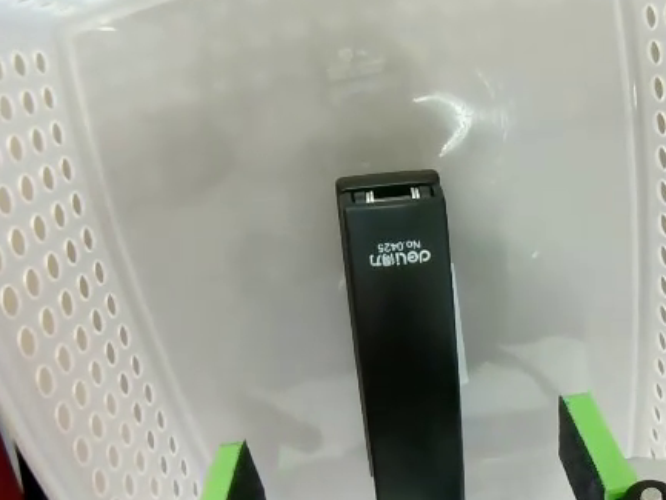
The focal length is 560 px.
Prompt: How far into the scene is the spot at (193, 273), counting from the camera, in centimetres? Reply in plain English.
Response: The depth of the spot at (193, 273) is 18.6 centimetres.

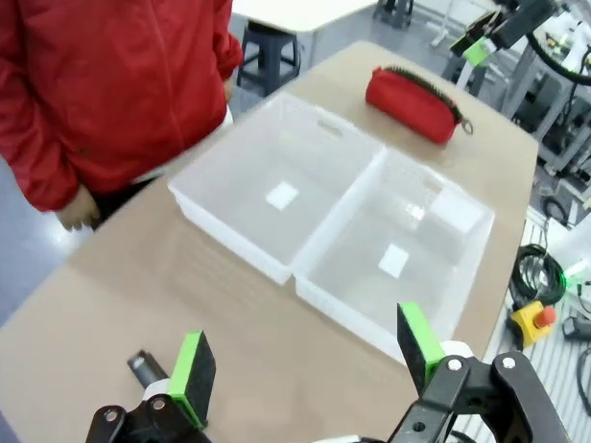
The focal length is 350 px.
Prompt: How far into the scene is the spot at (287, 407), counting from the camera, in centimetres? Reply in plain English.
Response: The depth of the spot at (287, 407) is 39.0 centimetres.

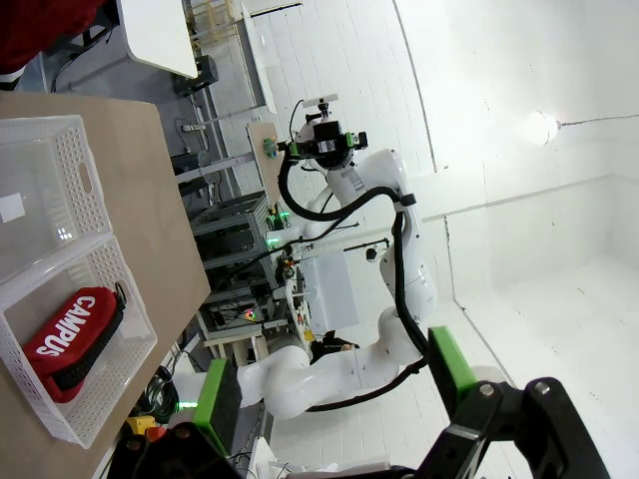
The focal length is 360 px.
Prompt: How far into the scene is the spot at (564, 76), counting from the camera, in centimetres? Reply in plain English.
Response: The depth of the spot at (564, 76) is 381.6 centimetres.

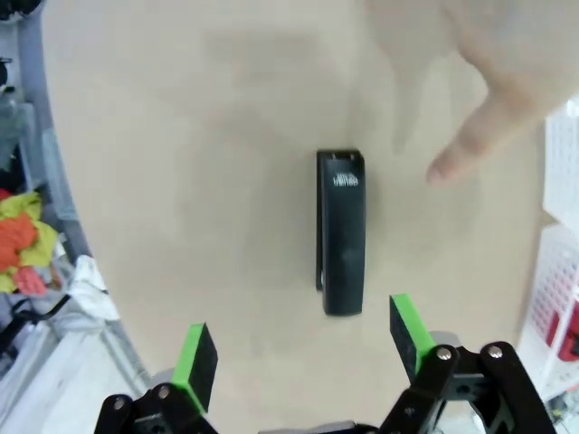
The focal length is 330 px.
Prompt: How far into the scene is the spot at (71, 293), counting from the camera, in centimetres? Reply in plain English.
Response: The depth of the spot at (71, 293) is 125.0 centimetres.

